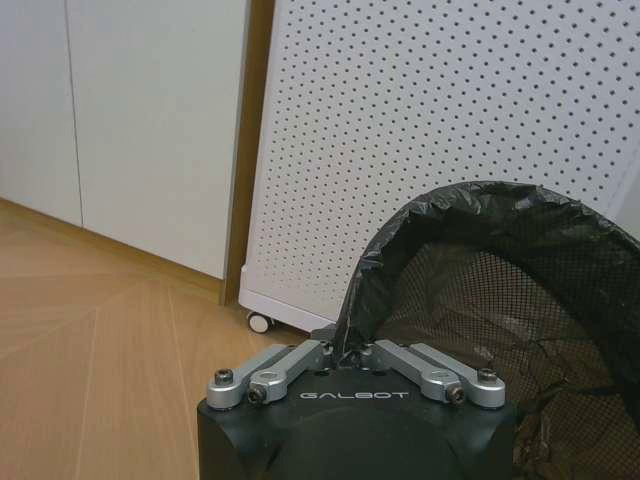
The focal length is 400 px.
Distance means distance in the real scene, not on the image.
The spot at x=603, y=183 lies at a distance from the spot at x=183, y=325 of about 73.8 cm.
Relative to the camera, the spot at x=183, y=325 sits at a depth of 78.4 cm.
The depth of the spot at x=86, y=360 is 65.9 cm.
